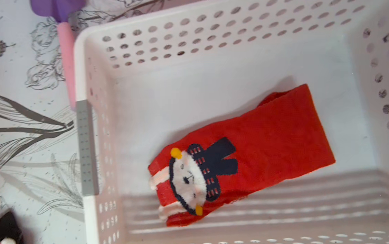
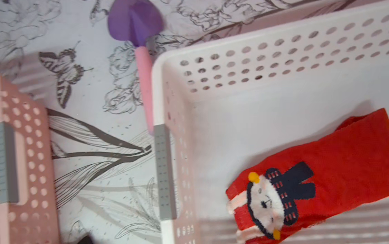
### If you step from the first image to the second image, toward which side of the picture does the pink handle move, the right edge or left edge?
right edge

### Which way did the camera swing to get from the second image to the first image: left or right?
right

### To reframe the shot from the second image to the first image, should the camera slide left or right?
right

